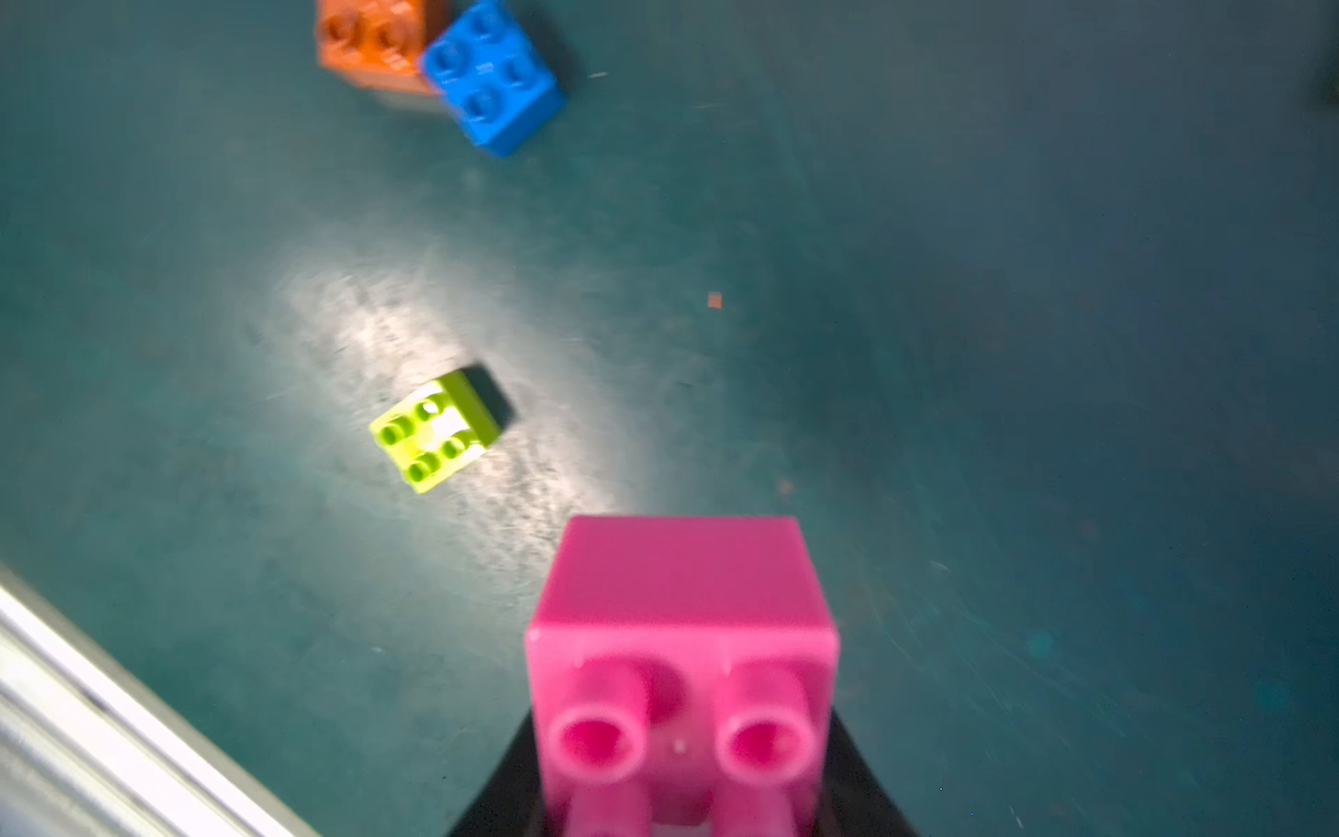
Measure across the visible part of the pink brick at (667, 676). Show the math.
Real size ≈ 4.0 cm
Edge pixels: (530, 676), (834, 676)
Size in the image = 834 - 530 = 304 px
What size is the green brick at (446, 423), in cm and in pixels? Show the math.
Real size ≈ 4.0 cm
Edge pixels: (392, 460), (480, 401)
Size in the image = sqrt((480 - 392)^2 + (460 - 401)^2) = 106 px
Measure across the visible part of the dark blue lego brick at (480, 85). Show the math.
Real size ≈ 3.4 cm
Edge pixels: (450, 108), (533, 48)
Size in the image = sqrt((533 - 450)^2 + (108 - 48)^2) = 102 px
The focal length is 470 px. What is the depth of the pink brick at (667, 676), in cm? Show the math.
Depth = focal length * real size / size in the image = 470 * 4.0 / 304 = 6.2 cm
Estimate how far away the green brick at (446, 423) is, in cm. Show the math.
Depth = focal length * real size / size in the image = 470 * 4.0 / 106 = 17.7 cm
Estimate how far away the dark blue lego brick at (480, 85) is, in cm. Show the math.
Depth = focal length * real size / size in the image = 470 * 3.4 / 102 = 15.7 cm
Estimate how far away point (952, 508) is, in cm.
20.3
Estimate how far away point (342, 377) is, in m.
0.192
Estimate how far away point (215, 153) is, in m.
0.176
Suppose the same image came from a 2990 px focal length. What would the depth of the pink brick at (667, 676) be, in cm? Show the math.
Depth = focal length * real size / size in the image = 2990 * 4.0 / 304 = 39.3 cm
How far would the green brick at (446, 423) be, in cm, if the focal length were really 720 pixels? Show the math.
Depth = focal length * real size / size in the image = 720 * 4.0 / 106 = 27.2 cm
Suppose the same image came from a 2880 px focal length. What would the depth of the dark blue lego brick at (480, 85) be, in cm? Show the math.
Depth = focal length * real size / size in the image = 2880 * 3.4 / 102 = 96.0 cm
